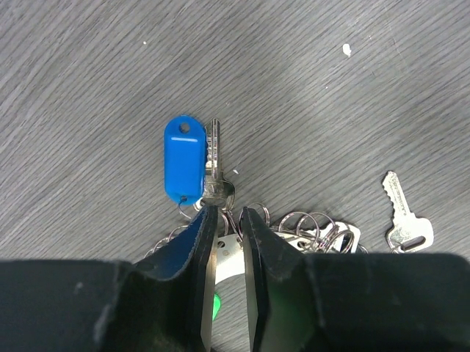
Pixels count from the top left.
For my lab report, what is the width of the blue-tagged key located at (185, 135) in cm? 2.1
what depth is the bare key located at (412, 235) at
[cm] 16.1
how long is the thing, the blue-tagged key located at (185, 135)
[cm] 4.7
